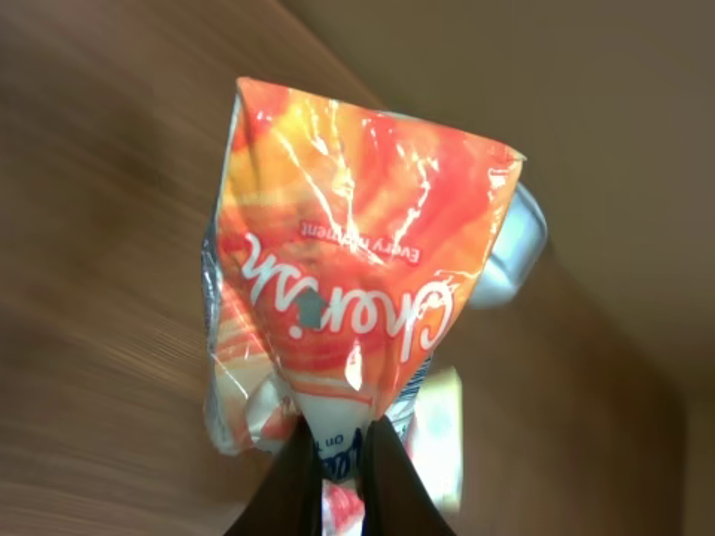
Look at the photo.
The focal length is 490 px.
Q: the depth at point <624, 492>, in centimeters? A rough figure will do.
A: About 80 centimeters.
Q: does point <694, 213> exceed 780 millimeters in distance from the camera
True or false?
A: False.
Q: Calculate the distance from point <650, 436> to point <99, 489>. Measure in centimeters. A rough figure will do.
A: About 91 centimeters.
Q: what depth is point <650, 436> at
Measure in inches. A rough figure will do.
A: About 35 inches.
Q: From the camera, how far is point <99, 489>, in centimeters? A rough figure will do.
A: About 33 centimeters.
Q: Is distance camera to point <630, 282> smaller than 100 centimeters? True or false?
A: True.
